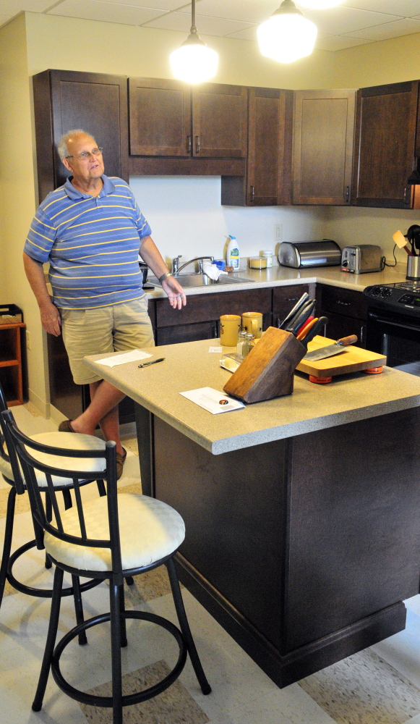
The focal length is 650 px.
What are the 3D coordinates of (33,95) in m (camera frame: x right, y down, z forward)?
(-1.00, -1.51, 3.69)

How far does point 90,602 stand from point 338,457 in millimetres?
1117

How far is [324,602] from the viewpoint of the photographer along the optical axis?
6.63 ft

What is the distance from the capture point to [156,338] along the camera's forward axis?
3.81m

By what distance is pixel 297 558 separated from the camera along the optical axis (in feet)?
6.29

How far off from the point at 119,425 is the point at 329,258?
6.50 feet

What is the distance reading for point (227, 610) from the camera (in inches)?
86.5

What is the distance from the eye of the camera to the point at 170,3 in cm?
339

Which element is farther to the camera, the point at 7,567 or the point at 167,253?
the point at 167,253

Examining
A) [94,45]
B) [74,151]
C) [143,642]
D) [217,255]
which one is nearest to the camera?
[143,642]

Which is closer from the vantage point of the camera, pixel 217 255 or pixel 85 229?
pixel 85 229

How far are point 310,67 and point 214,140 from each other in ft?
3.89

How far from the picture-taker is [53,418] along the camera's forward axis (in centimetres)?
417

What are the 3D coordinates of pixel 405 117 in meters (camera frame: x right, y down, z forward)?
(1.18, -1.48, 3.93)

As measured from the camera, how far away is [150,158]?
12.6 feet

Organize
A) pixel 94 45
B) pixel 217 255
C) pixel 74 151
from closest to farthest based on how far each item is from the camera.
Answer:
pixel 74 151 → pixel 94 45 → pixel 217 255

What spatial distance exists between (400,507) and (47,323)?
1993 mm

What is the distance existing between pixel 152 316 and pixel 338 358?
1.81m

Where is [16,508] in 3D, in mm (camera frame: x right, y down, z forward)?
(-917, 695, 3082)

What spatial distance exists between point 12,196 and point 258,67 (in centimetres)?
187

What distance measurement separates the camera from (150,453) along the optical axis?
2.52 metres

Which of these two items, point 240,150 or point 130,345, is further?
point 240,150

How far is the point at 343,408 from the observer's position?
1.81m
